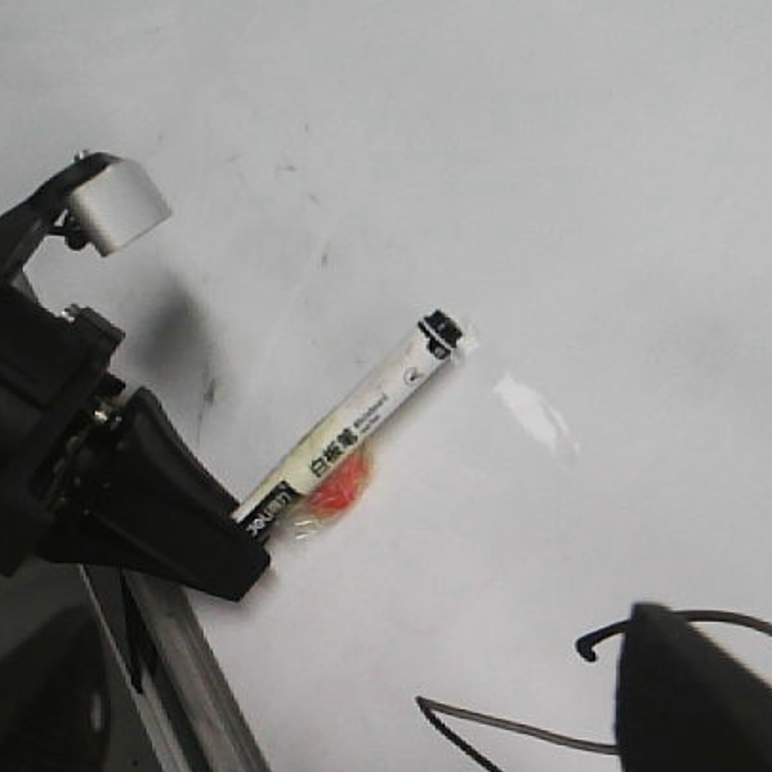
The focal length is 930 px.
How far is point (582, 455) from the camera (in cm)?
28.9
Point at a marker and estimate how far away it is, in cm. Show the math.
Pixel: (430, 345)
Edge pixels: (246, 528), (453, 321)
Apparent size = √((453 - 246)² + (528 - 321)²) = 293 px
True size ≈ 10.3 cm
Distance = focal length × true size / apparent size = 930 × 10.3 / 293 = 32.7 cm
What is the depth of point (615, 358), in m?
0.29
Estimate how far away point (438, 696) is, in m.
0.30
